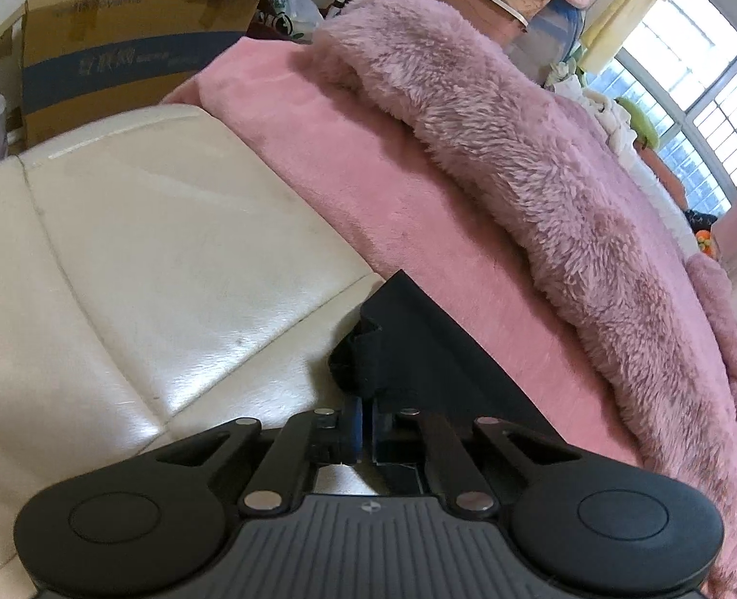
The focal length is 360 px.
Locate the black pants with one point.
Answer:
(417, 345)

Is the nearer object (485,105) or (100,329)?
(100,329)

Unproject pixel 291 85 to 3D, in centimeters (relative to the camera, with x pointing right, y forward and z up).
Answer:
(-7.2, 28.9, 19.9)

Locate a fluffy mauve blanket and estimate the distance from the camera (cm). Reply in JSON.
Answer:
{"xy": [537, 172], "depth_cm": 24.4}

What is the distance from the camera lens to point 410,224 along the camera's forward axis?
26.9 centimetres

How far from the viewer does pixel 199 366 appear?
15.6 centimetres

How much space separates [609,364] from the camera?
0.261 m

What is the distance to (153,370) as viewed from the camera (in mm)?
143

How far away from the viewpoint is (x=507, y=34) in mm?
1181

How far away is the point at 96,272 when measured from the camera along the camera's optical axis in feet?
0.488

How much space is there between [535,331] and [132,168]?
322mm

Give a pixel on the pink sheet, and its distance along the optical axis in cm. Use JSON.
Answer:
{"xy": [368, 181], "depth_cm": 27.2}

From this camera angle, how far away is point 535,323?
0.892ft

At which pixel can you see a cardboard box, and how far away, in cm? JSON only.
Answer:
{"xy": [122, 61], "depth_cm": 56.9}

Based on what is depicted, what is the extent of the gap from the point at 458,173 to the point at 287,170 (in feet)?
0.440

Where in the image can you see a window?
[697,85]

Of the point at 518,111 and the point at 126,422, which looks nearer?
the point at 126,422

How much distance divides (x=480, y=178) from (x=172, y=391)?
250 mm

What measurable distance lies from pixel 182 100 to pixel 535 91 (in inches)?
12.36

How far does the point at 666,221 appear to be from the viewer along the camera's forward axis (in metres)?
1.425

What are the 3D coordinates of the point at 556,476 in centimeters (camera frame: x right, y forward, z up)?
(3.9, 6.1, -3.6)

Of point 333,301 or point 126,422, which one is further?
point 333,301

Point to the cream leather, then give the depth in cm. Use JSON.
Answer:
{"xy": [166, 258], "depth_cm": 17.5}
